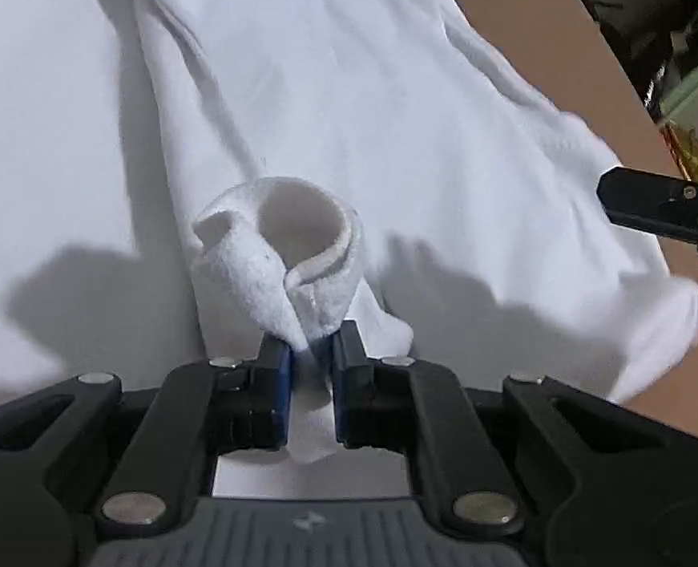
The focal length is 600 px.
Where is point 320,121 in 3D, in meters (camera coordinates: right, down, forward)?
(-0.011, -0.066, 0.240)

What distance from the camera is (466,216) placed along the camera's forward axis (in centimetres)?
26.7

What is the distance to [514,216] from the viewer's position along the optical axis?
0.282m

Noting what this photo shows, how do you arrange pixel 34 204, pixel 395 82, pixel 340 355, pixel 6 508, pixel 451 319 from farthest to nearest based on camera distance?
1. pixel 395 82
2. pixel 451 319
3. pixel 34 204
4. pixel 340 355
5. pixel 6 508

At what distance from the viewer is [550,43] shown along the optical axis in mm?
452

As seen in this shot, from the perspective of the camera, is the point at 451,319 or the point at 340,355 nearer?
the point at 340,355

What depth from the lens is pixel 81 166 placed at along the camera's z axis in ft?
0.624

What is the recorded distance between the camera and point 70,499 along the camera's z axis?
0.231ft

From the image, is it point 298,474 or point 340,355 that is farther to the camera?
point 298,474

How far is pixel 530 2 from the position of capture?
0.480m

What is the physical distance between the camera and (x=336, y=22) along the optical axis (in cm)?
29.3

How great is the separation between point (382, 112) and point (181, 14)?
4.23 inches

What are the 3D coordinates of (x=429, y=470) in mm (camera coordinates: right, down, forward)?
(11, 24, 75)

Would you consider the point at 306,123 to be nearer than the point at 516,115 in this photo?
Yes

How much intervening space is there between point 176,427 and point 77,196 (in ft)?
0.436

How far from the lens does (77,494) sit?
0.238 ft

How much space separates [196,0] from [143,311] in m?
0.137

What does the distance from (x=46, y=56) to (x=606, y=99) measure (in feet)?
1.402

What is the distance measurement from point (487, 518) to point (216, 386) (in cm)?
5.2

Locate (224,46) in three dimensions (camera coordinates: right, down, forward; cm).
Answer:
(-5.0, -9.5, 22.5)

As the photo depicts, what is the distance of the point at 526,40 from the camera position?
42.6 cm

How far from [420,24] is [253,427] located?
0.965ft

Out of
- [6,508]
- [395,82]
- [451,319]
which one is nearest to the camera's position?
[6,508]
